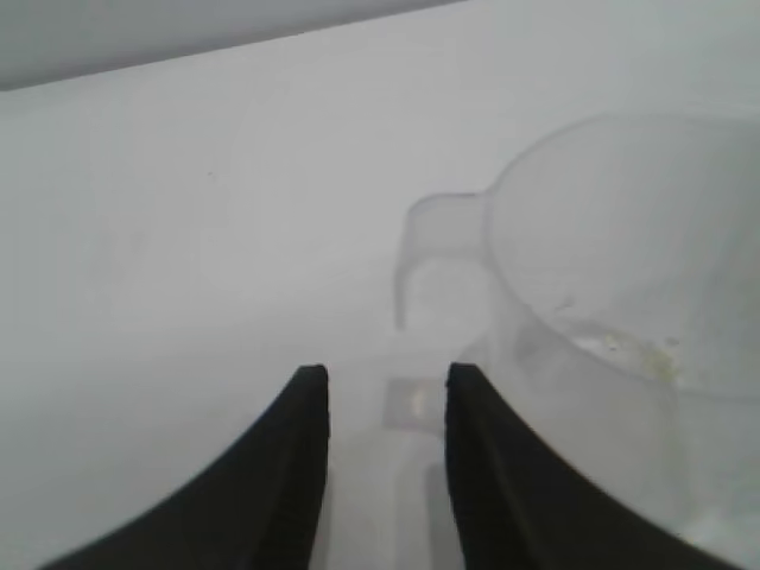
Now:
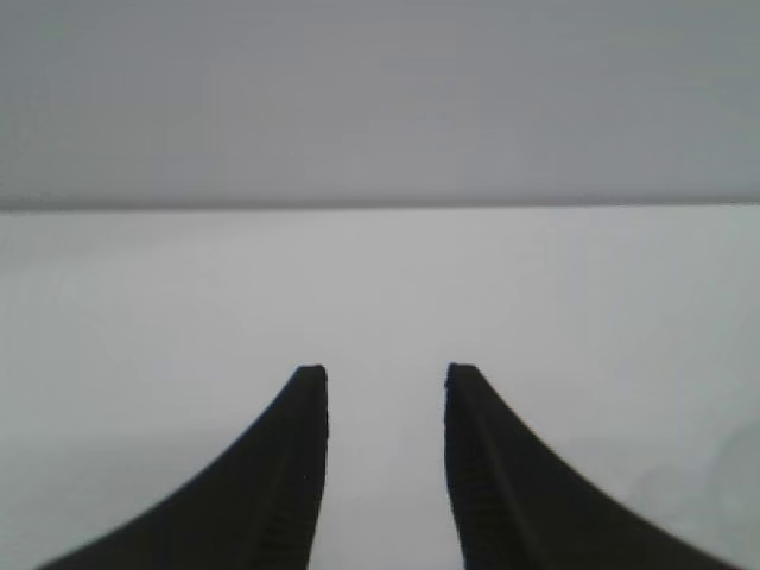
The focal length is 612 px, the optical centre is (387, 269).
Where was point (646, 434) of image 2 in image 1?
[520, 214]
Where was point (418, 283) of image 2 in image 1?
[263, 105]
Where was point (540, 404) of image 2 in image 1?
[394, 206]
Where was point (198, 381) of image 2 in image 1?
out of view
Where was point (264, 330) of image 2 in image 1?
[69, 187]
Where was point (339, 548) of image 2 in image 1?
[126, 398]
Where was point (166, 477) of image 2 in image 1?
out of view
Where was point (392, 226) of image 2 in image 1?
[240, 51]
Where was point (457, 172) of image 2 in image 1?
out of view
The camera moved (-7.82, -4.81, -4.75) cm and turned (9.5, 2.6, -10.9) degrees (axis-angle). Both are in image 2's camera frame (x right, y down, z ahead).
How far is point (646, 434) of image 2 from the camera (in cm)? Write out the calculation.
Match in image 1: (520, 214)
Lens distortion: small
Corrected for the turn = (520, 214) rotated by (-9.5, -2.6, 10.9) degrees = (490, 339)
Disparity in x = 490 - 646 = -156 px
Pixels from centre = 490 - 387 = 103 px
Depth = (focal length × move right - pixels from centre × move ahead) / disparity = (612 × (-7.82) - 103 × (-4.75)) / (-156) = (-4785.84 - (-489.25)) / (-156) = -4296.59 / (-156) = 27.5 cm
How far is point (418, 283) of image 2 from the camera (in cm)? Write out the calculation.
Match in image 1: (263, 105)
Lens distortion: small
Corrected for the turn = (263, 105) rotated by (-9.5, -2.6, 10.9) degrees = (262, 186)
Disparity in x = 262 - 418 = -156 px
Pixels from centre = 262 - 387 = -125 px
Depth = (focal length × move right - pixels from centre × move ahead) / disparity = (612 × (-7.82) - (-125) × (-4.75)) / (-156) = (-4785.84 - 593.75) / (-156) = -5379.59 / (-156) = 34.5 cm
